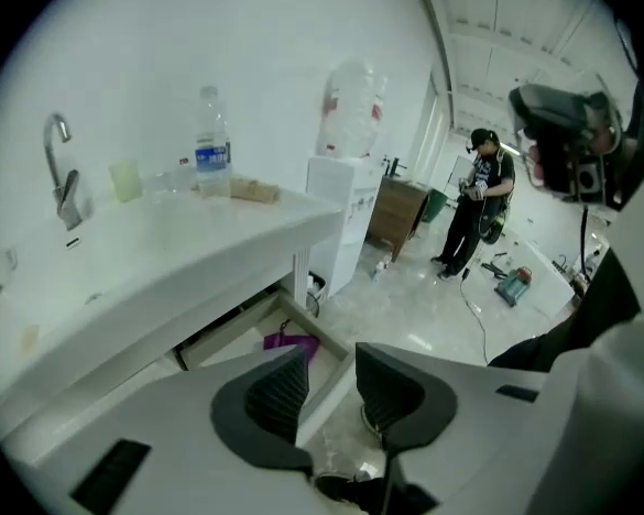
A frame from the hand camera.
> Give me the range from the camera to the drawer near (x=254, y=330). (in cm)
36.0 centimetres or so.
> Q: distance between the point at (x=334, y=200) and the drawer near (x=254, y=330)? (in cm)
My estimate is 66.2 centimetres.
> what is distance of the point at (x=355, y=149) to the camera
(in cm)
71.2 centimetres, roughly.
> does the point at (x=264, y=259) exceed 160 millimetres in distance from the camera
Yes.
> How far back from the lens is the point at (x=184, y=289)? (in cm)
It's 14.7 centimetres away.
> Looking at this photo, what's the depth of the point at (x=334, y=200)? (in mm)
Approximately 792 millimetres.
